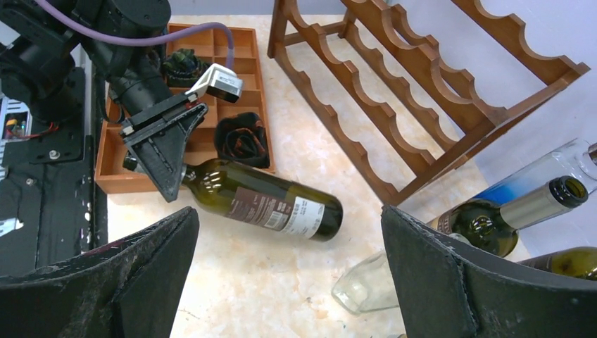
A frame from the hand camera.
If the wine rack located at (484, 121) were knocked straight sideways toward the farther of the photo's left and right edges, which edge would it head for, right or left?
Left.

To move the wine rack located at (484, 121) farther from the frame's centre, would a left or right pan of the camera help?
Left.

